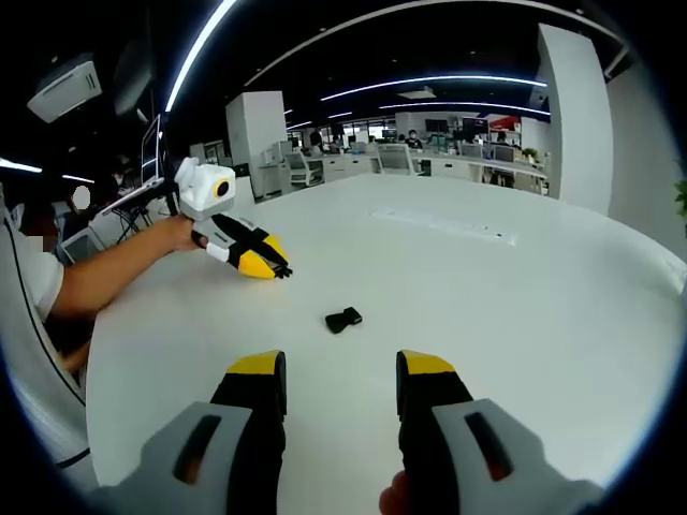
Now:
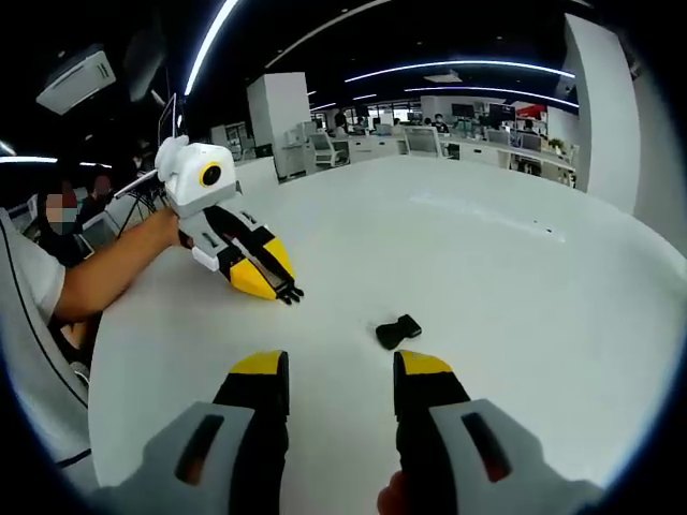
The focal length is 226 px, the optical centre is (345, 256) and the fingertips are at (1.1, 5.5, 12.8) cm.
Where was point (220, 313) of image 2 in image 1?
[214, 312]
